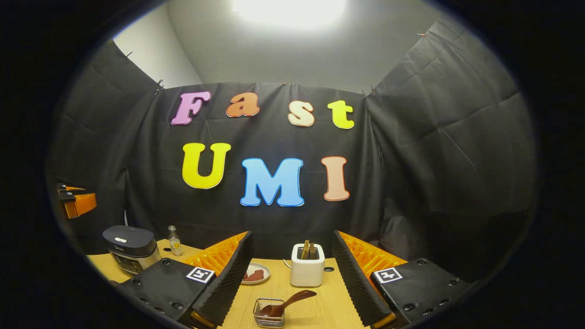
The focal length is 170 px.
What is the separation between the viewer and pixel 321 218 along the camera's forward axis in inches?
34.41

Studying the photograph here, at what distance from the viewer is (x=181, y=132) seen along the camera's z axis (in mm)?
882

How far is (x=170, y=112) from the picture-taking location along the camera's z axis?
2.885 feet

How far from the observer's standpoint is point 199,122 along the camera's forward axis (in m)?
0.93

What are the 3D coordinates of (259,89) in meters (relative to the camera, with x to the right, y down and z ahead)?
(-0.247, -0.633, 1.078)

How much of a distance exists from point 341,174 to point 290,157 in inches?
12.82

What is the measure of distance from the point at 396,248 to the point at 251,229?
0.84 m

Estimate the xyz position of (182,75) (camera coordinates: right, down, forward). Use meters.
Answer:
(-1.961, -1.802, 1.929)

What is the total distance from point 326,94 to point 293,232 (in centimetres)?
115.6

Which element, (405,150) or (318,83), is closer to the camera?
(405,150)

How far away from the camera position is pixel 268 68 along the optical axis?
7.650 ft

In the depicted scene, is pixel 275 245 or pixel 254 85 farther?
pixel 254 85

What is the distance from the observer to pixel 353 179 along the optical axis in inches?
37.60

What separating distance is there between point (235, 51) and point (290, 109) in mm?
2036

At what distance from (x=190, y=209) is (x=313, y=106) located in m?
1.14

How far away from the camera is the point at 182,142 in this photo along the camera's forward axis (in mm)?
875

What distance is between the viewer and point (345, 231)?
2.796 feet

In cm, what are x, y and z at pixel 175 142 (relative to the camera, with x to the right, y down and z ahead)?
(-77.4, -16.5, 86.2)

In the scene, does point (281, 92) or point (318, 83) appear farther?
point (318, 83)

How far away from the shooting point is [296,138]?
3.303 feet

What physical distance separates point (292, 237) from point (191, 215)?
62.4 centimetres

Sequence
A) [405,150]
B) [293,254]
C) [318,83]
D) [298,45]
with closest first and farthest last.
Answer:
1. [293,254]
2. [405,150]
3. [298,45]
4. [318,83]

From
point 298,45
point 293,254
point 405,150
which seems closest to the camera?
point 293,254
